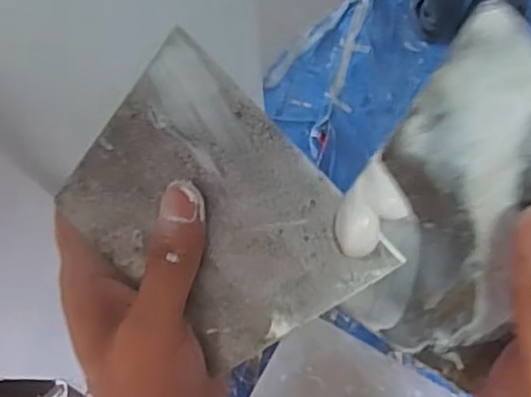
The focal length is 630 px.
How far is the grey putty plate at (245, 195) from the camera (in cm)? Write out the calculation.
Opposite edges: (172, 28), (401, 266)
True size ≈ 14.9 cm
Size in the image = √((401 - 172)² + (266 - 28)²) = 330 px
Depth = focal length × true size / size in the image = 630 × 14.9 / 330 = 28.4 cm
